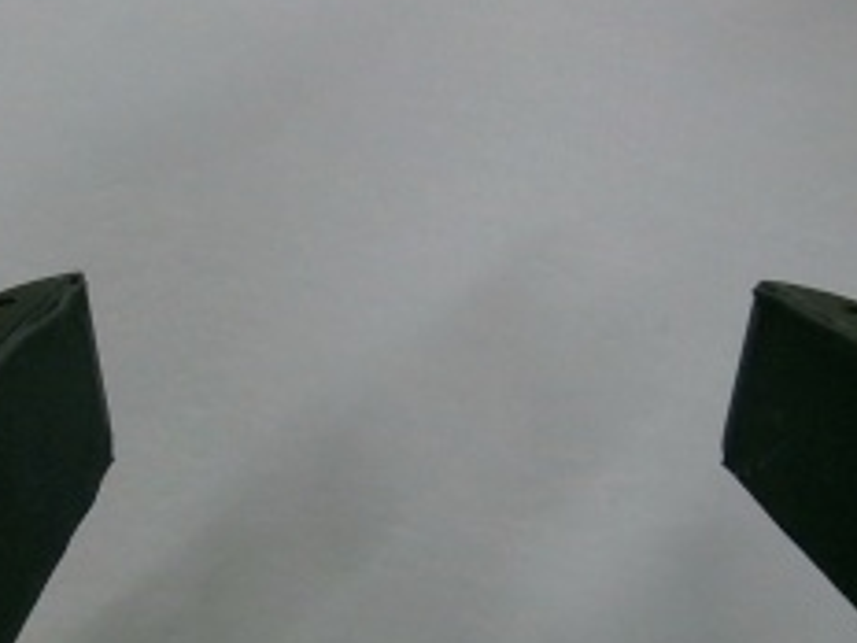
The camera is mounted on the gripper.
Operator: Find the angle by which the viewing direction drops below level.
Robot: 64°
